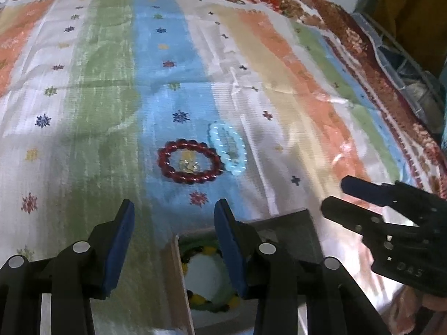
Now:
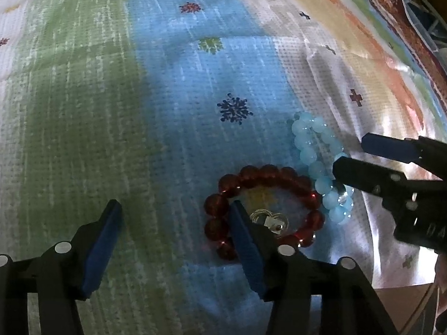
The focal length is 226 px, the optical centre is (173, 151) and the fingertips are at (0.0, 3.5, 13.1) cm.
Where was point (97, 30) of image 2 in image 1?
[117, 72]
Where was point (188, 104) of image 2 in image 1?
[158, 112]
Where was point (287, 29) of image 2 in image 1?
[224, 77]
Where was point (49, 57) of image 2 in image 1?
[90, 82]
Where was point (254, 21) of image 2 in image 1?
[204, 73]
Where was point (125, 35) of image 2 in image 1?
[131, 77]
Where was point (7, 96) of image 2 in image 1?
[67, 97]
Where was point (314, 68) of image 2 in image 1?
[235, 99]
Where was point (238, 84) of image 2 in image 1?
[184, 105]
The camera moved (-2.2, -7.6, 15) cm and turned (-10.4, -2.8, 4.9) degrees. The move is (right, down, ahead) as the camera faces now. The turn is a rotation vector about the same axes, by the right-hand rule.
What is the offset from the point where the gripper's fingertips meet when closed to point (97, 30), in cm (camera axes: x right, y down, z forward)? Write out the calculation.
Match in image 1: (117, 72)
Lens distortion: too large to triangulate
Depth: about 16.0 cm
Right of the camera: about -6.3 cm
Down from the camera: about -10.0 cm
Offset = (right, down, depth) - fingertips = (-6.3, -10.0, 16.0) - (0.0, 3.5, 13.1) = (-6.3, -13.5, 2.9) cm
Between the fingers? no
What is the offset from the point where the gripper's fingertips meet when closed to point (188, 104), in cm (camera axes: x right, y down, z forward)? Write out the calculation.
Match in image 1: (158, 112)
Lens distortion: small
With the camera's turn undone = (158, 112) rotated by (10.4, 2.8, -4.9) degrees = (163, 69)
Parallax in y = 69 - 104 = -35 px
Pixels from centre = 69 - 151 = -82 px
Depth = (focal length * move down - pixels from centre * move ahead) / parallax = (226 * (-7.6) - (-82) * 15) / (-35) = (-1717.6 - (-1230)) / (-35) = -487.6 / (-35) = 13.9 cm
Right of the camera = (x - centre x) * depth / focal length = (188 - 173) * 13.9 / 226 = 0.9 cm
Down from the camera = (y - centre y) * depth / focal length = (104 - 151) * 13.9 / 226 = -2.9 cm
Offset = (right, down, depth) - fingertips = (0.9, -2.9, 13.9) - (0.0, 3.5, 13.1) = (0.9, -6.4, 0.8) cm
Between the fingers? no
